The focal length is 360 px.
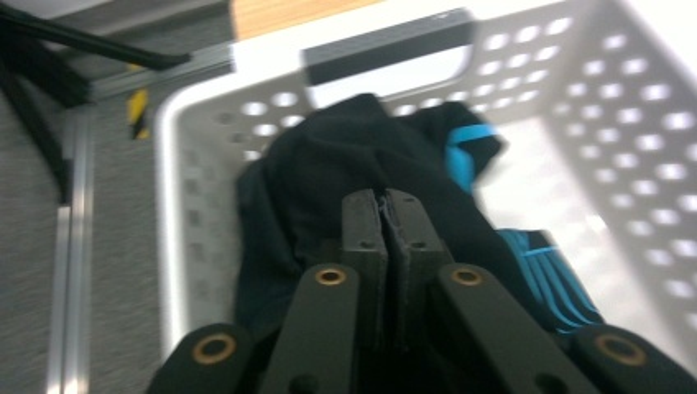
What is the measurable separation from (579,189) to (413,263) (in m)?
0.17

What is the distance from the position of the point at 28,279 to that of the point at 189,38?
2.945 feet

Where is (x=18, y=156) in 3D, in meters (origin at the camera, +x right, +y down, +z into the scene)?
(-1.082, -0.134, 1.163)

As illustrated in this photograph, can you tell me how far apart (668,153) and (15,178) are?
1.55 metres

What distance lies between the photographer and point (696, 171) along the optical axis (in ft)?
0.46

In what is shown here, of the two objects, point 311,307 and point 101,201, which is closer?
point 311,307

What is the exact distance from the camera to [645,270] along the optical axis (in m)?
0.17

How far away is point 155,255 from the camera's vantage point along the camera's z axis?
975 millimetres

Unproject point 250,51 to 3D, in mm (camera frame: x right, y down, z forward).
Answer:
(-77, -115, 280)

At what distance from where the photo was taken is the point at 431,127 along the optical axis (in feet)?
0.61

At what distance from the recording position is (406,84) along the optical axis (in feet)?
0.61

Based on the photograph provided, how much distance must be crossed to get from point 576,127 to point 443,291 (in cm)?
17.6

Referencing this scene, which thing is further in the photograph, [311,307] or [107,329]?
[107,329]

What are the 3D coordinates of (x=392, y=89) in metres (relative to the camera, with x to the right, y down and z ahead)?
(0.023, -0.056, 0.184)

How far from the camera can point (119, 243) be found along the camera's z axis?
3.287ft

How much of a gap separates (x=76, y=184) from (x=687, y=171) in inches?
53.87

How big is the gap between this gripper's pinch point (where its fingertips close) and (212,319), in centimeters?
7.8

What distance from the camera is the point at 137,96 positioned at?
3.920 ft

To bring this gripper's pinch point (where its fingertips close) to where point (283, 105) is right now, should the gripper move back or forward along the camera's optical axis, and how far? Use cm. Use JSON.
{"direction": "forward", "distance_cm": 6.0}

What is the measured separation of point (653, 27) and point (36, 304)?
132.1 cm

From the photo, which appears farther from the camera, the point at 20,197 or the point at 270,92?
the point at 20,197

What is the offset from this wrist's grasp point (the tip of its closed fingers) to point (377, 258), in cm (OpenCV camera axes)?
(-0.3, 0.6, -3.6)

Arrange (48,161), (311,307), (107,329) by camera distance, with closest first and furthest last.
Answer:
(311,307) → (107,329) → (48,161)

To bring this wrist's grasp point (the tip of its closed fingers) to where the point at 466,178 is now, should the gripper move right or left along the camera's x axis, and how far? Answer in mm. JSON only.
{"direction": "right", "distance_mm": 51}

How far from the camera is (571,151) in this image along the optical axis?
0.668 feet

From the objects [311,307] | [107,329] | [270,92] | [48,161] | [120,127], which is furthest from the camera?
[120,127]

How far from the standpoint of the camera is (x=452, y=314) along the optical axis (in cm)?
6.3
